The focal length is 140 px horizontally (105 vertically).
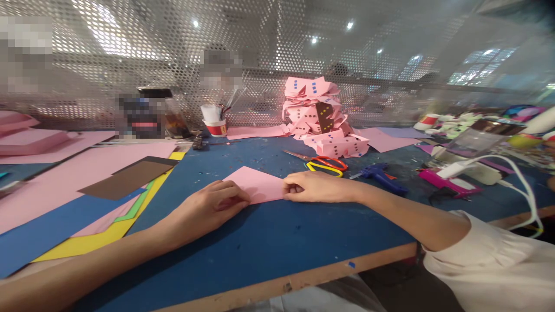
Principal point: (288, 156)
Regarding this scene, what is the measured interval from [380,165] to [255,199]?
0.340 meters

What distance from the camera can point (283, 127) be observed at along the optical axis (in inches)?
22.55

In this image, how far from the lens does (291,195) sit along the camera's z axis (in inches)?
9.81

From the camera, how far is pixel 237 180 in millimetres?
307

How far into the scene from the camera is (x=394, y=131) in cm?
68.6

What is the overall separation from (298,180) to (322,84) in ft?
1.288

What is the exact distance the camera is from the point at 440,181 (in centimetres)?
32.6

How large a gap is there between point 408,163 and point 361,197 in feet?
1.204

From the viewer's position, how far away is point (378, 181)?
0.329 m

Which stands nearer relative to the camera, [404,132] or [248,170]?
[248,170]

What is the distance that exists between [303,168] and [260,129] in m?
0.316

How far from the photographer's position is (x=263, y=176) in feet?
1.066

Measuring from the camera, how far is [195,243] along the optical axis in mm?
190

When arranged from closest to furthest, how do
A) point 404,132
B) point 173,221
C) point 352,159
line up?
point 173,221
point 352,159
point 404,132

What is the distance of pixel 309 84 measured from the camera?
1.370ft

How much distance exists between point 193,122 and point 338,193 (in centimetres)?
59.9

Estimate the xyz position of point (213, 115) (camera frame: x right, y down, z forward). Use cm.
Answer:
(-23.5, -17.1, 42.8)

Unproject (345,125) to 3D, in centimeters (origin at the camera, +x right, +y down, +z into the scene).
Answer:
(22.0, -15.7, 52.3)

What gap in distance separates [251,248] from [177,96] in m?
0.581

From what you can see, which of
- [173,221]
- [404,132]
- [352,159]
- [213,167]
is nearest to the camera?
[173,221]

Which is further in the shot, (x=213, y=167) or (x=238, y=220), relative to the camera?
(x=213, y=167)

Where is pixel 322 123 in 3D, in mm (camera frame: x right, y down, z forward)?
(110, -140, 432)

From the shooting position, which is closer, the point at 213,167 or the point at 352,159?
the point at 213,167
